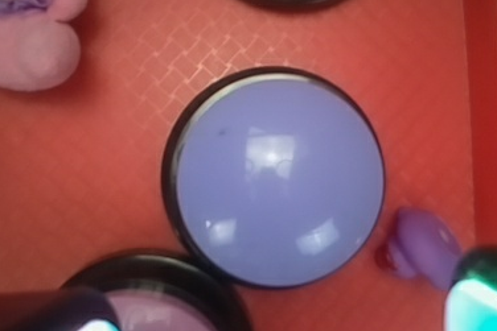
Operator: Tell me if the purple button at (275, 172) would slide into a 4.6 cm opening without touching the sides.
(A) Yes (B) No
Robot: (B) No
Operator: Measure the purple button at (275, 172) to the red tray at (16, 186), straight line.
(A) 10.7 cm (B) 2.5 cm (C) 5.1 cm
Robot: (A) 10.7 cm
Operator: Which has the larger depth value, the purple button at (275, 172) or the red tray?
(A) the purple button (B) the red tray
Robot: (B) the red tray
